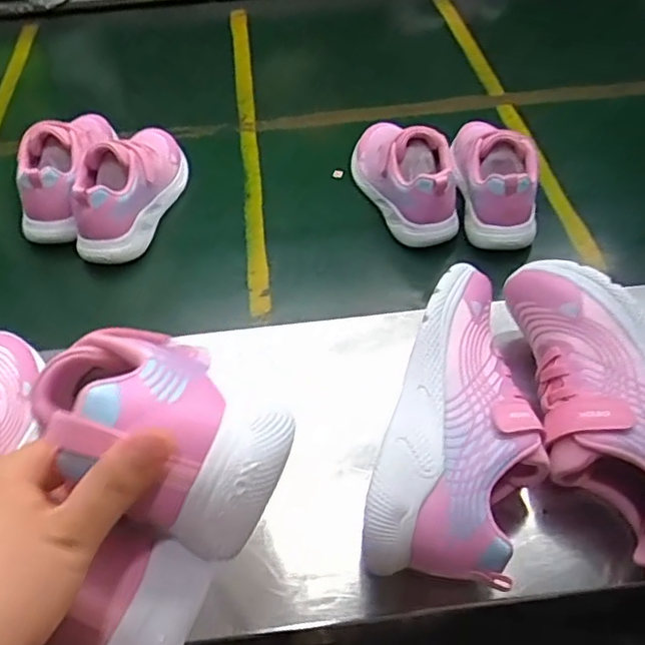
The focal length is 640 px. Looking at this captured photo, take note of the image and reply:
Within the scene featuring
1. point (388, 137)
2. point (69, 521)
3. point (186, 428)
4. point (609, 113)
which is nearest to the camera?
point (69, 521)

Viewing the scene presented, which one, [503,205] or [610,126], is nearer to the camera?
[503,205]

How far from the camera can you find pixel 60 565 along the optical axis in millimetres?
221

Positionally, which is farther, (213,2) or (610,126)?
(213,2)

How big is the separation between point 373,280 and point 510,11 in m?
0.742

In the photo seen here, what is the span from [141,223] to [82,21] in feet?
1.990

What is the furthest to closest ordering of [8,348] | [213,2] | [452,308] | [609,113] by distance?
[213,2] > [609,113] > [8,348] > [452,308]

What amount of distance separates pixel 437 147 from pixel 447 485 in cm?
40.8

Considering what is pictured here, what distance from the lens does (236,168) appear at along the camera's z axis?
2.700 feet

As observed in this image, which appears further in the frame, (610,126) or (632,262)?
(610,126)

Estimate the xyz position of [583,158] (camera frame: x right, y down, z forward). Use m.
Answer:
(0.321, -0.202, 0.794)

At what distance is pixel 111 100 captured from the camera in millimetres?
1182

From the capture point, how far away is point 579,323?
18.95 inches

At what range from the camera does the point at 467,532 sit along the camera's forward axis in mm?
407

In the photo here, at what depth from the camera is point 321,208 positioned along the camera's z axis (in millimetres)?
753

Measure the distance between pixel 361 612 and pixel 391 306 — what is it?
27.8 cm

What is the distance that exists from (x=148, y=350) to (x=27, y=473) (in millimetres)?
78

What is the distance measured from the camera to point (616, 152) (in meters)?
0.795

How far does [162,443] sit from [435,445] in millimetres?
224

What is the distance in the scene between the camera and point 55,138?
0.703m

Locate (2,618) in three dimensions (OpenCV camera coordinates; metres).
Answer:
(-0.101, 0.093, 0.203)

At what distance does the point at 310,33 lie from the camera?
1272mm

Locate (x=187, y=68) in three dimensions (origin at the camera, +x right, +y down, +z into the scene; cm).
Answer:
(-24.2, -45.6, 115.9)
